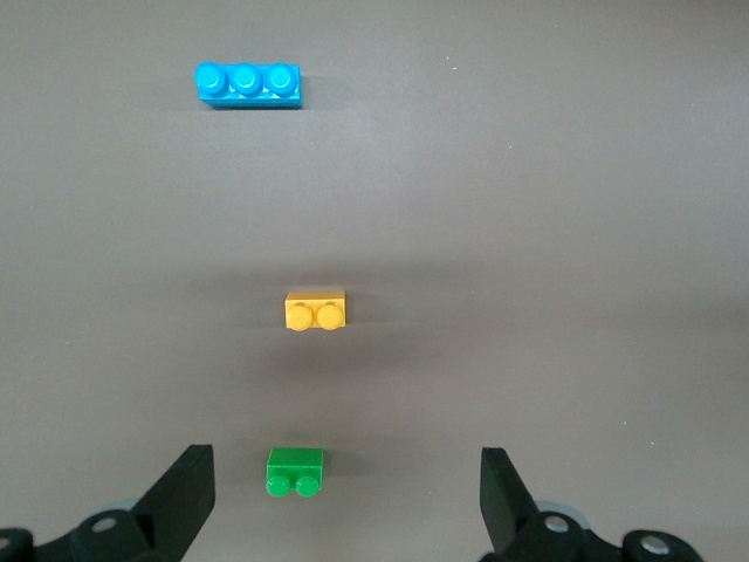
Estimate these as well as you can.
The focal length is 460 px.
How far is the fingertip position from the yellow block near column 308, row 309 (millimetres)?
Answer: My estimate: 312 millimetres.
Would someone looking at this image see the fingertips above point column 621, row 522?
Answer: Yes.
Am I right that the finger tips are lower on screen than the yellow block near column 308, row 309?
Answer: Yes.
